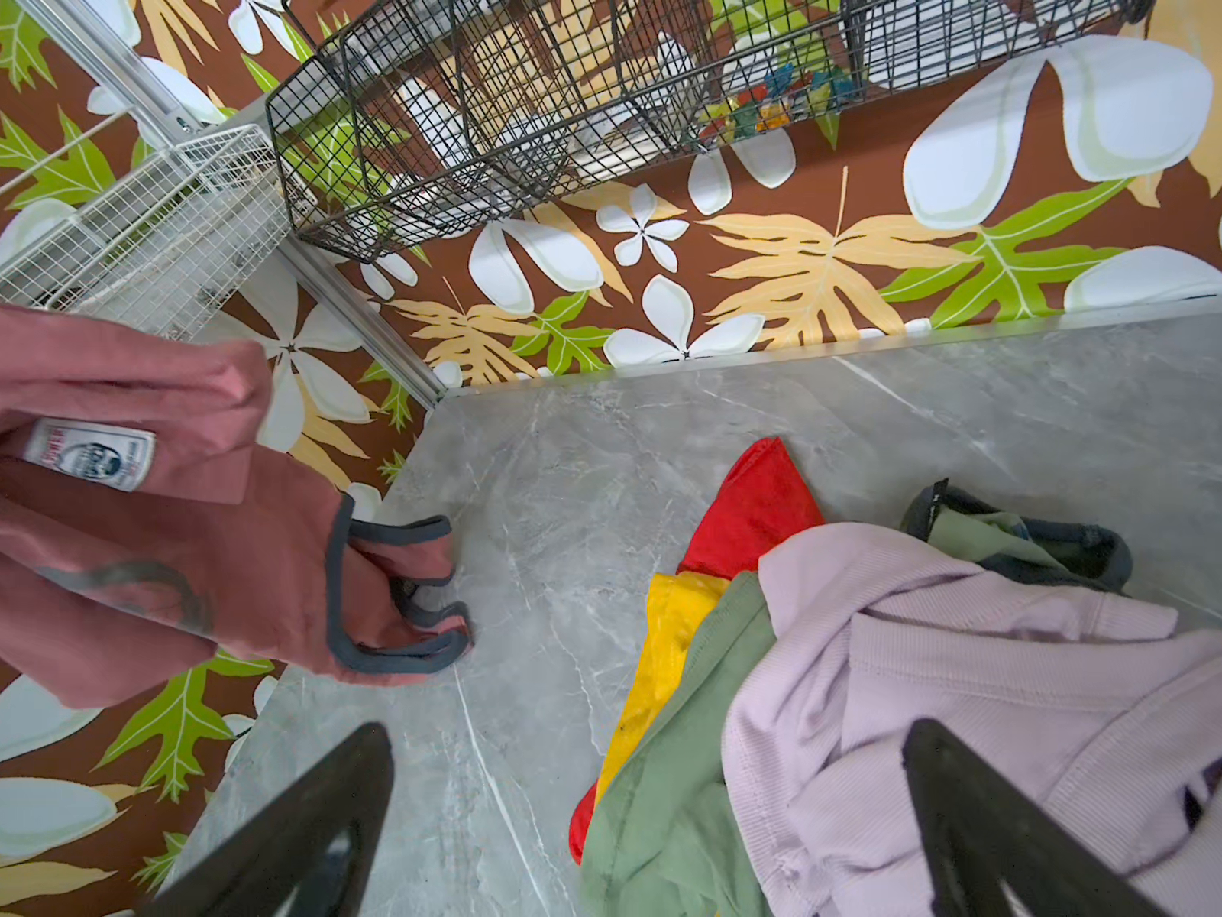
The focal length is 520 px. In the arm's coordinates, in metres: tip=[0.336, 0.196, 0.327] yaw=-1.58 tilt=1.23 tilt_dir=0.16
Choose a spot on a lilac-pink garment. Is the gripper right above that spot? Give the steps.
Lilac-pink garment: at (1100, 708)
Spot straight below the gripper: (817, 861)
Gap right in the picture ≈ 0.121 m
Gap up in the picture ≈ 0.039 m
Picture right, in the arm's axes = (cos(yaw), sin(yaw)) = (cos(-1.58), sin(-1.58)) = (-0.009, -1.000)
Picture up, in the arm's axes = (-sin(yaw), cos(yaw)) = (1.000, -0.009)
Move = gap right × picture right + gap up × picture up = 0.121 × (-0.009, -1.000) + 0.039 × (1.000, -0.009) = (0.038, -0.121) m
Goal = tip + move = (0.336, 0.196) + (0.038, -0.121) = (0.374, 0.075) m
Distance to move = √(0.038² + (-0.121)²) = 0.127 m
Lined up (within 0.02 m)? 0.127 ≥ 0.02, so no
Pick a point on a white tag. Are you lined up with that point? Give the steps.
White tag: at (98, 453)
Spot straight below the gripper: (817, 861)
Gap right in the picture ≈ -0.279 m
Gap up in the picture ≈ 0.146 m
Picture right, in the arm's axes = (cos(yaw), sin(yaw)) = (cos(-1.58), sin(-1.58)) = (-0.009, -1.000)
Picture up, in the arm's axes = (-sin(yaw), cos(yaw)) = (1.000, -0.009)
Move = gap right × picture right + gap up × picture up = -0.279 × (-0.009, -1.000) + 0.146 × (1.000, -0.009) = (0.149, 0.278) m
Goal = tip + move = (0.336, 0.196) + (0.149, 0.278) = (0.485, 0.474) m
Distance to move = √(0.149² + 0.278²) = 0.315 m
Lined up (within 0.02 m)? 0.315 ≥ 0.02, so no
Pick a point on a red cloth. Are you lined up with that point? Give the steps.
Red cloth: at (764, 507)
Spot straight below the gripper: (817, 861)
Gap right in the picture ≈ -0.007 m
Gap up in the picture ≈ 0.238 m
Picture right, in the arm's axes = (cos(yaw), sin(yaw)) = (cos(-1.58), sin(-1.58)) = (-0.009, -1.000)
Picture up, in the arm's axes = (-sin(yaw), cos(yaw)) = (1.000, -0.009)
Move = gap right × picture right + gap up × picture up = -0.007 × (-0.009, -1.000) + 0.238 × (1.000, -0.009) = (0.238, 0.005) m
Goal = tip + move = (0.336, 0.196) + (0.238, 0.005) = (0.574, 0.201) m
Distance to move = √(0.238² + 0.005²) = 0.238 m
Lined up (within 0.02 m)? 0.238 ≥ 0.02, so no
